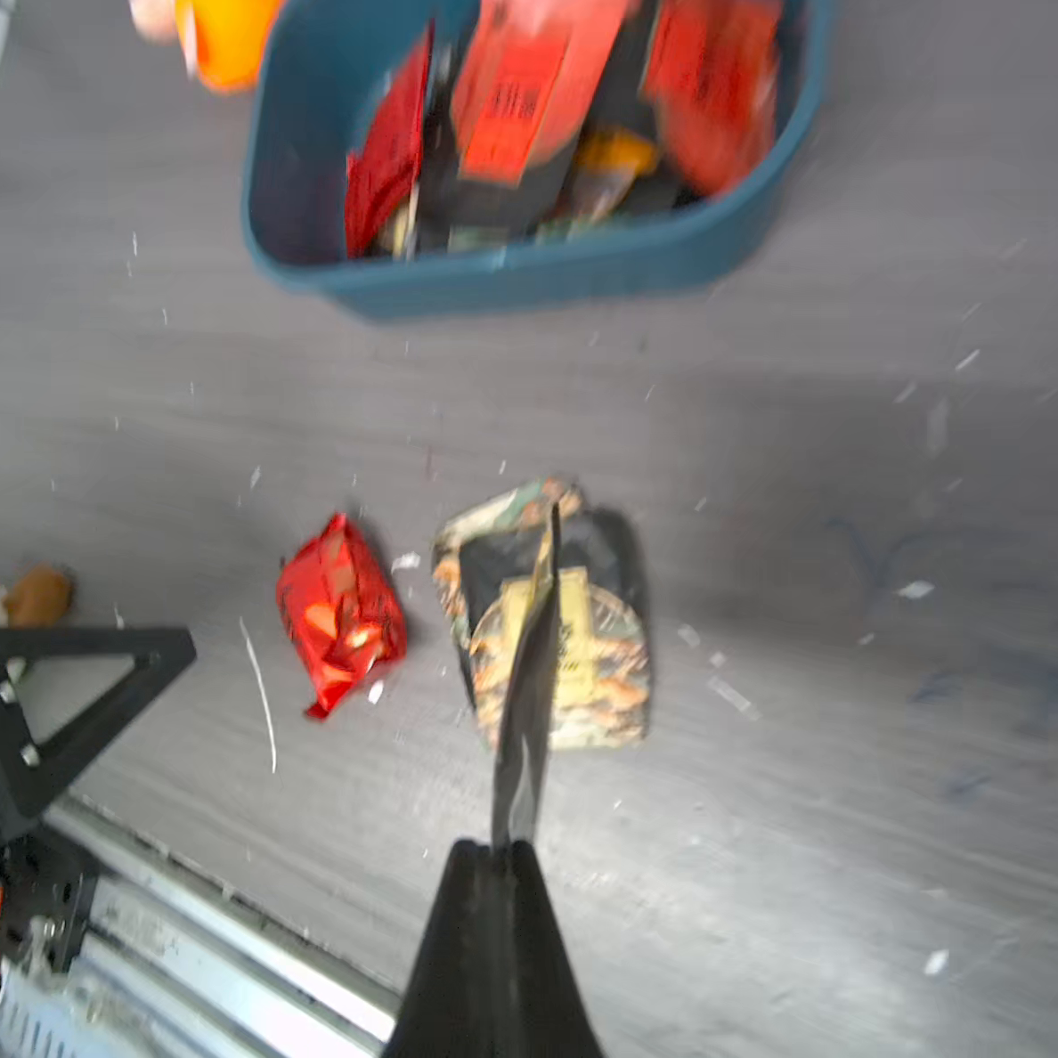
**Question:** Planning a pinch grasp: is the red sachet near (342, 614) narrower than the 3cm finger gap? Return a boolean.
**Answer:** False

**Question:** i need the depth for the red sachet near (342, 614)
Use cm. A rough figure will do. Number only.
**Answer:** 27

